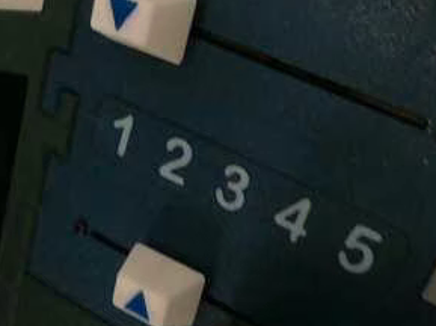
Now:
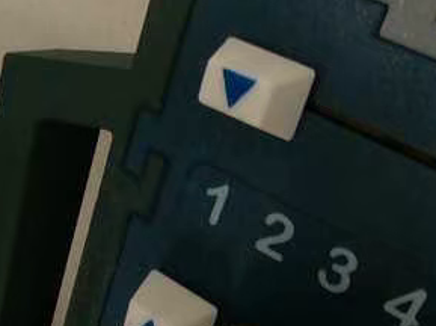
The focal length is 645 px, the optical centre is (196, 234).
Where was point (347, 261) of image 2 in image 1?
[240, 179]
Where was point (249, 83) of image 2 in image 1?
[132, 6]
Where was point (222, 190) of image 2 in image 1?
[127, 121]
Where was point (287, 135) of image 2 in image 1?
[176, 59]
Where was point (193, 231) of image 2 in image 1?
[105, 163]
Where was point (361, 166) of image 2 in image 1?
[245, 86]
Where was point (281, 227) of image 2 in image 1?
[180, 151]
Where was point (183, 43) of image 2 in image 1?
out of view
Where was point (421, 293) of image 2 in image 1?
[306, 202]
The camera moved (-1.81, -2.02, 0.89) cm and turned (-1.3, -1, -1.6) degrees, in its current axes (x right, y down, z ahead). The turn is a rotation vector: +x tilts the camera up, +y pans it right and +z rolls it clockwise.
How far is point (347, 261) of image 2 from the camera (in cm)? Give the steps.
In image 1: (240, 179)
Lens distortion: small
Corrected for the turn = (240, 179) rotated by (1.3, 1, 1.6) degrees = (253, 166)
Parallax in y = 166 − 261 = -95 px
Pixels from centre = 166 − 234 = -68 px
Depth = (focal length × move down − pixels from centre × move ahead) / parallax = (645 × (-2.02) − (-68) × 0.89) / (-95) = (-1302.9 − (-60.52)) / (-95) = -1242.38 / (-95) = 13.1 cm
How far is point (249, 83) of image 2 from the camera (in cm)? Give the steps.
In image 1: (132, 6)
Lens distortion: small
Corrected for the turn = (132, 6) rotated by (1.3, 1, 1.6) degrees = (149, -12)
Parallax in x = 149 − 249 = -100 px
Pixels from centre = 149 − 196 = -47 px
Depth = (focal length × move right − pixels from centre × move ahead) / parallax = (645 × (-1.81) − (-47) × 0.89) / (-100) = (-1167.45 − (-41.83)) / (-100) = -1125.62 / (-100) = 11.3 cm
